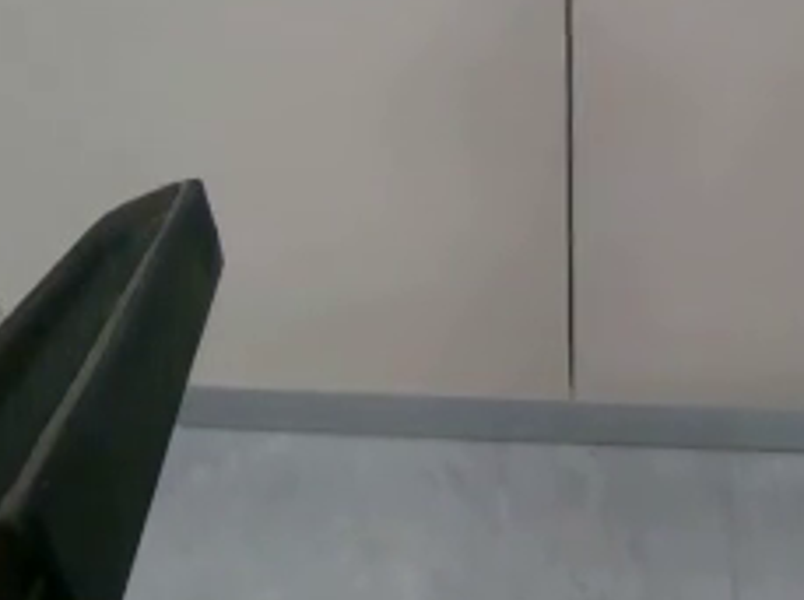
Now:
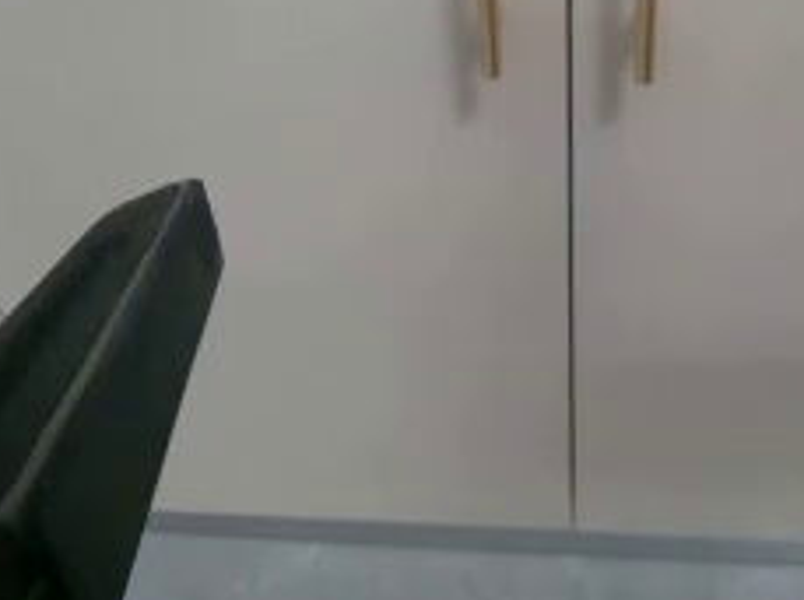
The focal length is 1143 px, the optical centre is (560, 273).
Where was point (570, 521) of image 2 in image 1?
[569, 391]
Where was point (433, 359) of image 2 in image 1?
[411, 179]
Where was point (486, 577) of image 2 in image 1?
[474, 465]
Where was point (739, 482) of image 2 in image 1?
[760, 337]
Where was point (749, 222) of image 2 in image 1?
out of view
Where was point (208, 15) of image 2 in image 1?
out of view
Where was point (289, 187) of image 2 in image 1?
out of view
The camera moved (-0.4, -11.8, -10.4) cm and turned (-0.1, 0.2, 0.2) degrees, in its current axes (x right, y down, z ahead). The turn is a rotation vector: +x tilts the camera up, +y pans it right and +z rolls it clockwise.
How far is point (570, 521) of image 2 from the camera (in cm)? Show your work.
Match in image 1: (569, 391)
Lens distortion: small
With the camera's turn undone = (569, 391) rotated by (0.1, -0.2, -0.2) degrees = (565, 389)
Parallax in y = 389 - 521 = -132 px
Pixels from centre = 389 - 273 = 116 px
Depth = (focal length · move down - pixels from centre · move ahead) / parallax = (1143 · (-11.8) - 116 · (-10.4)) / (-132) = (-13487.4 - (-1206.4)) / (-132) = -12281 / (-132) = 93.0 cm
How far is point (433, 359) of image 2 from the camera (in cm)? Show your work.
Match in image 1: (411, 179)
Lens distortion: small
With the camera's turn undone = (411, 179) rotated by (0.1, -0.2, -0.2) degrees = (407, 177)
Parallax in y = 177 - 359 = -182 px
Pixels from centre = 177 - 273 = -96 px
Depth = (focal length · move down - pixels from centre · move ahead) / parallax = (1143 · (-11.8) - (-96) · (-10.4)) / (-182) = (-13487.4 - 998.4) / (-182) = -14485.8 / (-182) = 79.6 cm
